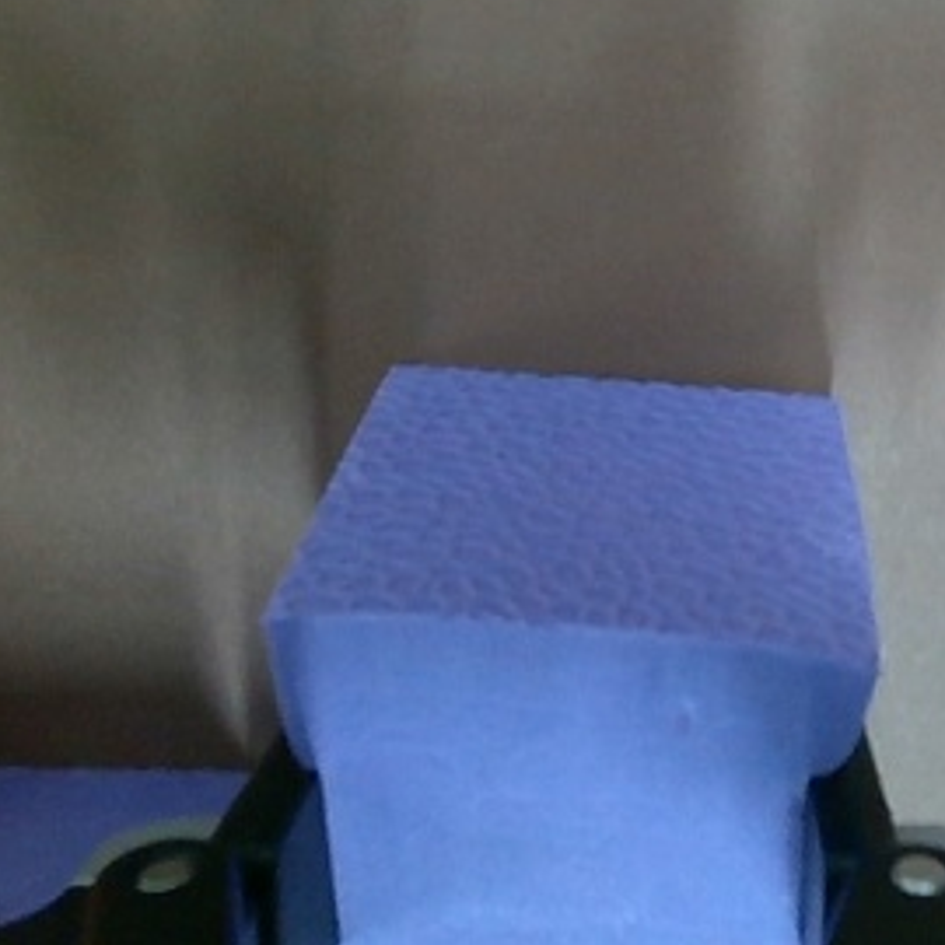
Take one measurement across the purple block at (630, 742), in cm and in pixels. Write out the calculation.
Actual span ≈ 5.5 cm
Endpoints: (288, 719), (840, 757)
Apparent span = sqrt((840 - 288)^2 + (757 - 719)^2) = 553 px
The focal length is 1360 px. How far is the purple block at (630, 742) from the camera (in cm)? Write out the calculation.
Distance = focal length * actual span / apparent span = 1360 * 5.5 / 553 = 13.5 cm
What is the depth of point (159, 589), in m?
0.19
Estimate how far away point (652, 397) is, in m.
0.17
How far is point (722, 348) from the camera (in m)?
0.18
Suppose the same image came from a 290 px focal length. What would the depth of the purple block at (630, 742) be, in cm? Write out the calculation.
Distance = focal length * actual span / apparent span = 290 * 5.5 / 553 = 2.9 cm
